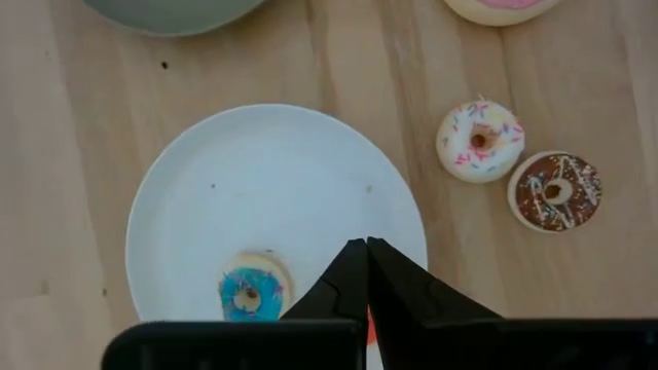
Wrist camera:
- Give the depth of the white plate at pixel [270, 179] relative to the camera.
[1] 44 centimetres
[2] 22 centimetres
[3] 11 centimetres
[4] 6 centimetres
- [2] 22 centimetres
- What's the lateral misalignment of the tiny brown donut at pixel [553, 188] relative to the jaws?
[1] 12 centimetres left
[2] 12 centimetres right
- [2] 12 centimetres right
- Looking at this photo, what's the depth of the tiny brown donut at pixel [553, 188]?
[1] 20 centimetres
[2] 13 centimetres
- [1] 20 centimetres
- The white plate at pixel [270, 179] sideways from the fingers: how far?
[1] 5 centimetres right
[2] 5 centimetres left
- [2] 5 centimetres left
